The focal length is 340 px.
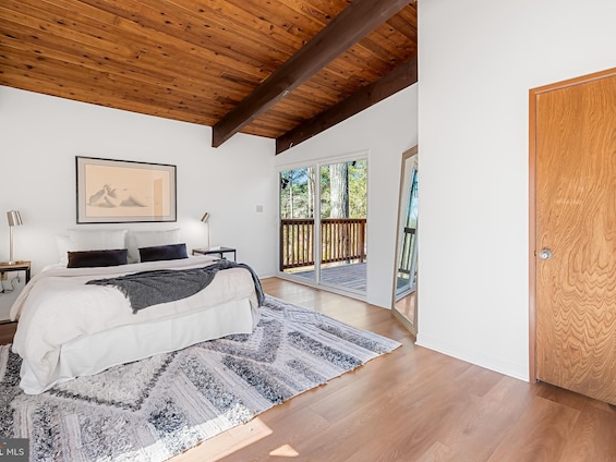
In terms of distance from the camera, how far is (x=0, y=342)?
3.03m

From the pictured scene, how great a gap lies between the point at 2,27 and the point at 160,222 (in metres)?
2.55

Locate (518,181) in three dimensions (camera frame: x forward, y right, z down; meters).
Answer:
(2.42, 1.48, -0.35)

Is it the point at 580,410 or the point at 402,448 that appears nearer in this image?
the point at 402,448

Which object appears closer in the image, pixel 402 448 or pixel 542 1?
pixel 402 448

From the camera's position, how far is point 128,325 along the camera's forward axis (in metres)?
2.58

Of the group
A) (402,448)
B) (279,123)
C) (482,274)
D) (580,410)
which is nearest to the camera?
(402,448)

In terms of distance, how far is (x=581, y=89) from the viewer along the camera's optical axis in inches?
85.4

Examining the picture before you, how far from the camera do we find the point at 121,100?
4141 millimetres

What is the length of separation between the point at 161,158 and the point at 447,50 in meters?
3.75

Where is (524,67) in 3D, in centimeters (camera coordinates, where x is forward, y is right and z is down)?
(238, 150, -114)

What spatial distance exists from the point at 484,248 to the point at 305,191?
3294mm

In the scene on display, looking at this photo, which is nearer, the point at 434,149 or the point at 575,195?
the point at 575,195

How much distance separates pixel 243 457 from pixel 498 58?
9.96 ft

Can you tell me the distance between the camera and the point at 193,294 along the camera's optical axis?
2869 mm

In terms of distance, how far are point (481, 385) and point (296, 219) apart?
3942 mm

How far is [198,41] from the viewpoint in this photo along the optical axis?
3.33 m

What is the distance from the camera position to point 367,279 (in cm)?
448

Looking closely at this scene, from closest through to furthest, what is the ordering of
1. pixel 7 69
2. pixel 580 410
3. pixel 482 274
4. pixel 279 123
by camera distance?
pixel 580 410, pixel 482 274, pixel 7 69, pixel 279 123

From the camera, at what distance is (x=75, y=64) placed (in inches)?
133

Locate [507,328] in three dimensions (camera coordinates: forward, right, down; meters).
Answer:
(2.52, 1.46, 0.71)

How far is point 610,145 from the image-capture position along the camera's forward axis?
6.81 feet

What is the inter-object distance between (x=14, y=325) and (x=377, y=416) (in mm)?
3836
